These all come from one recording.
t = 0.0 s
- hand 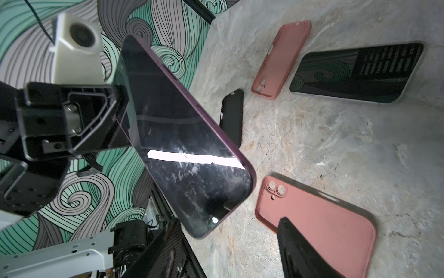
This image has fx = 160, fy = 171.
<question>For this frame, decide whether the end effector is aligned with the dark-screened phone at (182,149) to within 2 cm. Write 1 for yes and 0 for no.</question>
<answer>0</answer>
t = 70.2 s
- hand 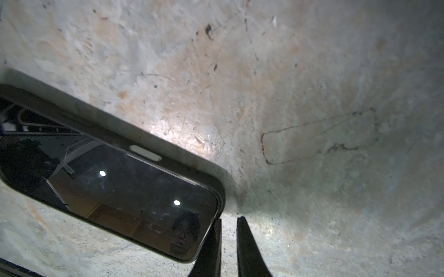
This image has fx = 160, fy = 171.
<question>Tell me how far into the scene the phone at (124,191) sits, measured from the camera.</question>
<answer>10.4 cm</answer>
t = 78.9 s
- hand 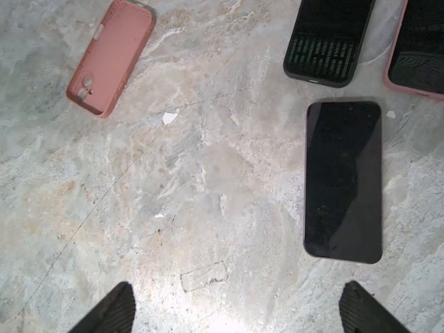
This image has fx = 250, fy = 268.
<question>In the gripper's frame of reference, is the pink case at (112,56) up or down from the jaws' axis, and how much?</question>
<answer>Up by 4.8 cm</answer>
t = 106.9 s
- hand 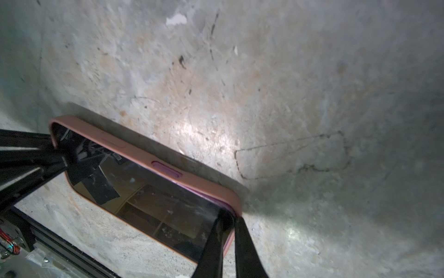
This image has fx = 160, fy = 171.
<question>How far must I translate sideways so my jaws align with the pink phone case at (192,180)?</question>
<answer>Left by 2.1 cm</answer>
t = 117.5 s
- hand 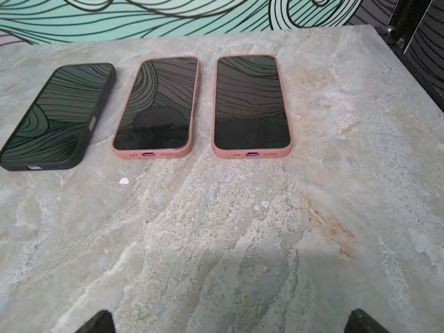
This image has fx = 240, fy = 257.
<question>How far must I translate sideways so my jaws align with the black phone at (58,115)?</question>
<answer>Left by 17.2 cm</answer>
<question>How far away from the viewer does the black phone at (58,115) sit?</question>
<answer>24.1 cm</answer>
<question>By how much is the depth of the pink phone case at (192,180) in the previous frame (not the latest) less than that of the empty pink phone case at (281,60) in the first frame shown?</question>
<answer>22.8 cm</answer>
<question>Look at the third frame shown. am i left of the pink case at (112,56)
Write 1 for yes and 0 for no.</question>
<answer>0</answer>
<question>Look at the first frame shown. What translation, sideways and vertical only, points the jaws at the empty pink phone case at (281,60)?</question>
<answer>Right by 11.4 cm / up by 7.4 cm</answer>
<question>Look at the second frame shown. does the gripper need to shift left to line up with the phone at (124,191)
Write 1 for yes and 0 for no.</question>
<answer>1</answer>
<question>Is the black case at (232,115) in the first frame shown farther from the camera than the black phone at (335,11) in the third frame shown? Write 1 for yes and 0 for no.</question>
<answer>1</answer>
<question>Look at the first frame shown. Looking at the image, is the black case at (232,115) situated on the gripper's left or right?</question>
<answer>Right</answer>
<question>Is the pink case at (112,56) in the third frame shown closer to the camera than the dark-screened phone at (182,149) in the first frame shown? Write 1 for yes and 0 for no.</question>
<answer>0</answer>
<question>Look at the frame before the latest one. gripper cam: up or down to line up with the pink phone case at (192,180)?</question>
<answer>Up</answer>
